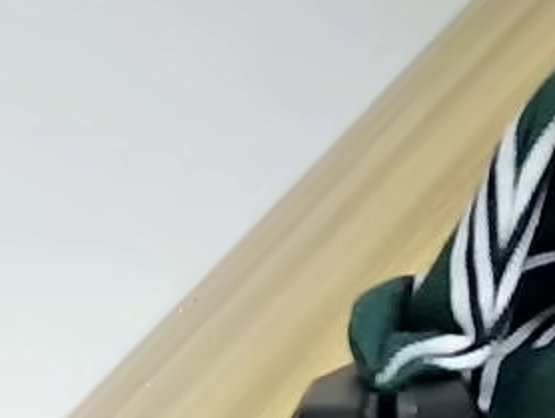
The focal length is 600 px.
> The surface at (x=370, y=349) vs the surface at (x=274, y=27): is the first one nearer the camera? Format: JSON
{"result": true}
> What's the depth to the surface at (x=358, y=155), in mm? A rough figure will do. Format: JSON
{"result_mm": 548}
> For this image, determine the depth of the surface at (x=426, y=13). [mm] A rough figure will do. Format: JSON
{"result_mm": 595}
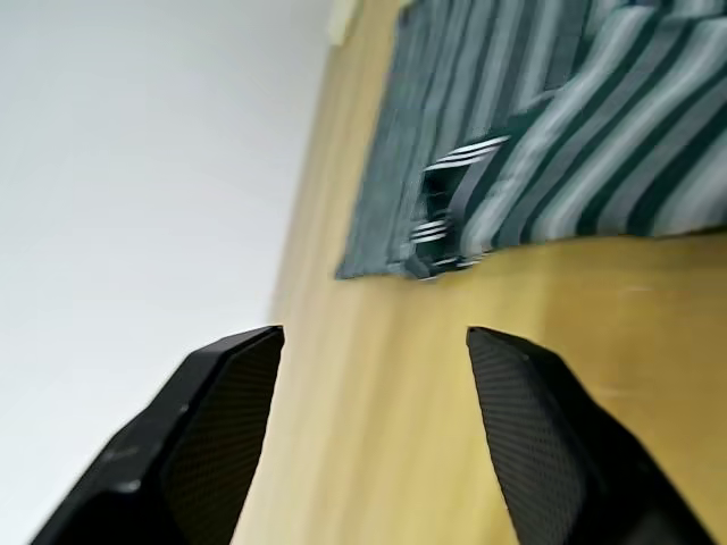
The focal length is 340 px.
> The surface at (x=596, y=190) vs the surface at (x=258, y=288): is the first one nearer the camera? Format: JSON
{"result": true}
> What's the depth to the surface at (x=114, y=323), in mm? A rough figure will do. Format: JSON
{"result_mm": 610}
> For this image, determine the depth of the surface at (x=217, y=237). [mm] A rough figure will do. Format: JSON
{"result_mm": 683}
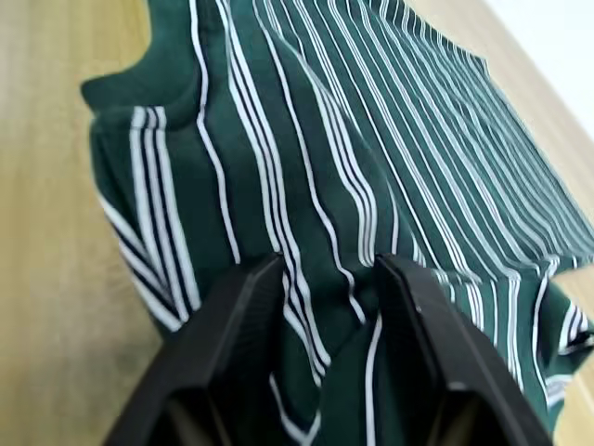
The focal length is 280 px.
> The surface at (x=38, y=378) vs the surface at (x=403, y=110): is the first one nearer the camera? Format: JSON
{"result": true}
> What's the depth to the surface at (x=355, y=325), in mm? A rough figure will do. Format: JSON
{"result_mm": 100}
> For this image, determine the depth of the surface at (x=505, y=239). [mm] A rough figure will do. Format: JSON
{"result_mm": 186}
